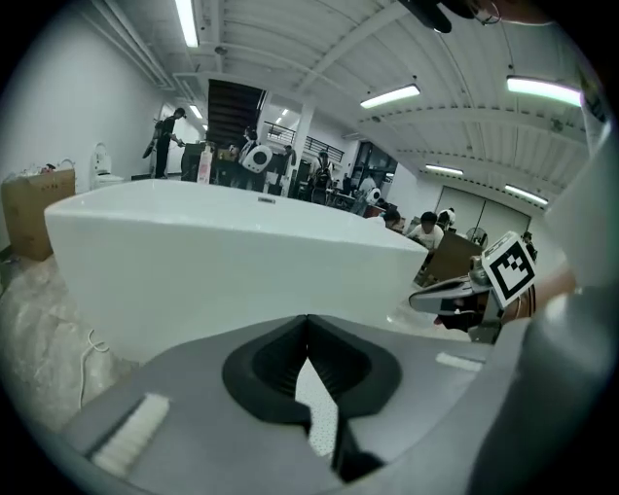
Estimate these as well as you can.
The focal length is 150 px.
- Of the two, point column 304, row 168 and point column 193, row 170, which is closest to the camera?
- point column 193, row 170
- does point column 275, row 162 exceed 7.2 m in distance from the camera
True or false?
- false
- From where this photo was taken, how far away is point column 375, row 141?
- approx. 3.77 m
